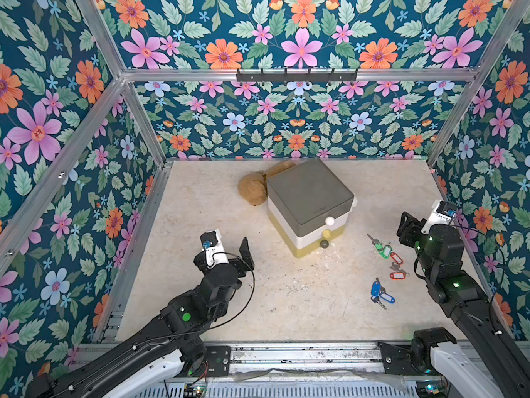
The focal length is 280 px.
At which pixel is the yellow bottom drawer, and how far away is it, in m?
(302, 253), 0.934 m
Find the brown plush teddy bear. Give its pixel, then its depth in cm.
(253, 185), 99.3 cm
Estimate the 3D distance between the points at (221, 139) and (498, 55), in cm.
100.7
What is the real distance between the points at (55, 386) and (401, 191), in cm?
111.8
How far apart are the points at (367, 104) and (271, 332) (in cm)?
85.0
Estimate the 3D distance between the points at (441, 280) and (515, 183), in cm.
48.0
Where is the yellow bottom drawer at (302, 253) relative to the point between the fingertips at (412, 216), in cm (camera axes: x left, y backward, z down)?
29.9, -14.0, 13.7
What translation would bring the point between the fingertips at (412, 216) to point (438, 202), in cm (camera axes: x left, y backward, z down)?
-1.2, 11.1, -4.6
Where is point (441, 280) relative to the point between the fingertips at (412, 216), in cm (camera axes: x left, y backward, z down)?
3.8, 21.4, 10.8
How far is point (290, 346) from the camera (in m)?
0.787
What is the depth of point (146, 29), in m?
0.851
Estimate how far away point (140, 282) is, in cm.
91.0
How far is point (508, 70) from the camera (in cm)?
85.3
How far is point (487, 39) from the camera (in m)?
0.881
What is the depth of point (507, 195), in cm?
86.5
